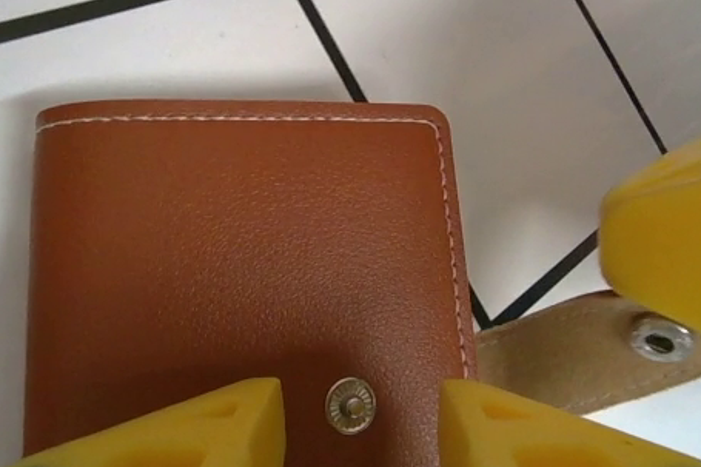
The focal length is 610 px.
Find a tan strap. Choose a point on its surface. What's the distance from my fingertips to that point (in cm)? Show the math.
Where the fingertips would meet: at (360, 407), depth: about 9.4 cm
Tan strap: at (555, 359), depth: about 11.3 cm
Forward = object depth - fingertip depth = 11.3 - 9.4 = 1.9 cm
Right of the fingertips: about 3.7 cm
Down from the fingertips: about -0.2 cm
Total distance = sqrt(forward^2 + right^2 + down^2) = sqrt(1.9^2 + 3.7^2 + (-0.2)^2) = 4.2 cm
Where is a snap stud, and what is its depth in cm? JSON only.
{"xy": [350, 404], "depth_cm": 9.9}
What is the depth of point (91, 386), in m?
0.087
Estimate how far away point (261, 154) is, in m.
0.103
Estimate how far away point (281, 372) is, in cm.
9.6
